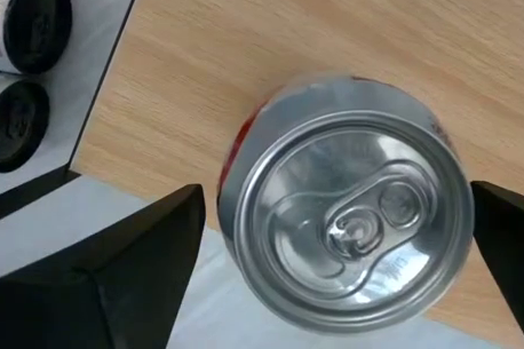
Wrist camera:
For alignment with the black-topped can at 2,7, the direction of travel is left.
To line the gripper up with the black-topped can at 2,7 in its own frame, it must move 5.5 cm up.
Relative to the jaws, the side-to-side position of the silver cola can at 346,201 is 0.1 cm to the right.
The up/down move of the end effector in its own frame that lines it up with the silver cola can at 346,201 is 1.1 cm up.
